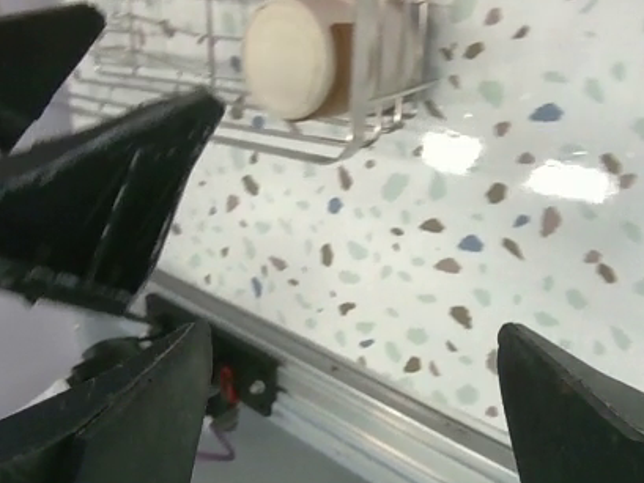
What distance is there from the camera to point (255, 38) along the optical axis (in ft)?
1.136

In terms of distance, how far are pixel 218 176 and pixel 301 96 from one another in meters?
0.262

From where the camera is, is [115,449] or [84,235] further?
[84,235]

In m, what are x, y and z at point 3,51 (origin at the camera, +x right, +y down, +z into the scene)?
(-0.125, -0.075, 0.253)

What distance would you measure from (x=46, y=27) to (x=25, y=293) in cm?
12.7

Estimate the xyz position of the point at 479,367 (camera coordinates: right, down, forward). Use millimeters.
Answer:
(116, 93, 446)

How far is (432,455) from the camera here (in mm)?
498

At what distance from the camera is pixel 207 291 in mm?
647

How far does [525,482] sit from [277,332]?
0.475 metres

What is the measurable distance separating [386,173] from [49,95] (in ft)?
0.802

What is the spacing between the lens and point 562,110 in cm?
35.7

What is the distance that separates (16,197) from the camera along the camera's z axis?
176 millimetres

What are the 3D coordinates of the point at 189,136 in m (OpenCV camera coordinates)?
(-0.045, -0.036, 0.215)

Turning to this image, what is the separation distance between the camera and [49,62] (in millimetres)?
266

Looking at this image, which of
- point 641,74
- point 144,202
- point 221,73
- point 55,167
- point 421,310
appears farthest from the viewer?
point 221,73

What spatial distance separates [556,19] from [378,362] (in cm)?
29.4

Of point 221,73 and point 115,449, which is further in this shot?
point 221,73

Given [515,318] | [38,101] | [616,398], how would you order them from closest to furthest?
[616,398] < [38,101] < [515,318]

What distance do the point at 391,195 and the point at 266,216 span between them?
0.457 feet

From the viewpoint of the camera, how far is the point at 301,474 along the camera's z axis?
0.621m

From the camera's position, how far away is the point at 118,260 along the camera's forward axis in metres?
0.215

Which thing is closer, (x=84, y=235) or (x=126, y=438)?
(x=126, y=438)

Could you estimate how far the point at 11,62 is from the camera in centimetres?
25.8
